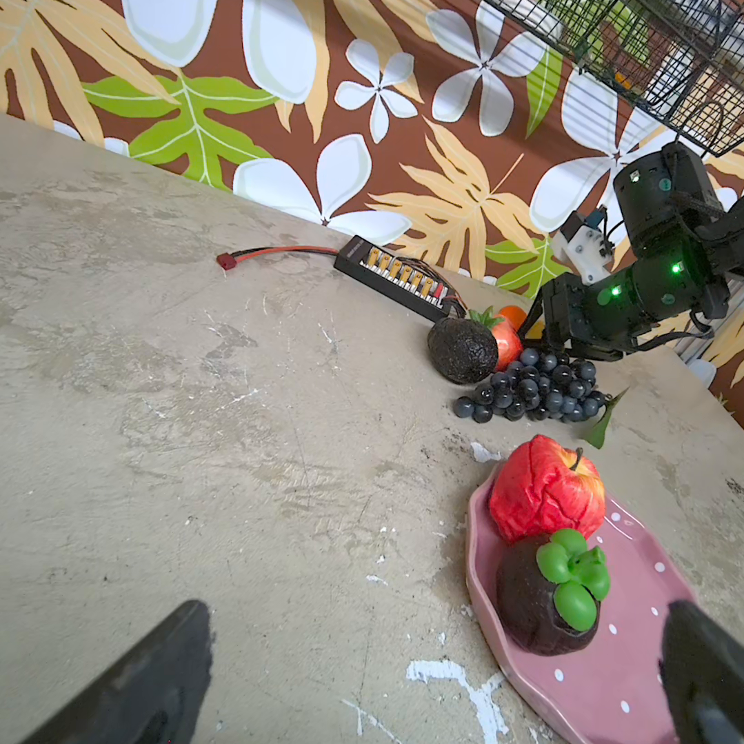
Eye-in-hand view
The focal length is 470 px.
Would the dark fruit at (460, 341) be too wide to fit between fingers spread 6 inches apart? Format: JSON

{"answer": false}

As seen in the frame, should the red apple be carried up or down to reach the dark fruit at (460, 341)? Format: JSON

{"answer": "up"}

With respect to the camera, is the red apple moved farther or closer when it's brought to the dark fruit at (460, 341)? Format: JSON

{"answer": "farther"}

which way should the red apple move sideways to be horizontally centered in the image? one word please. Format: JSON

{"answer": "left"}

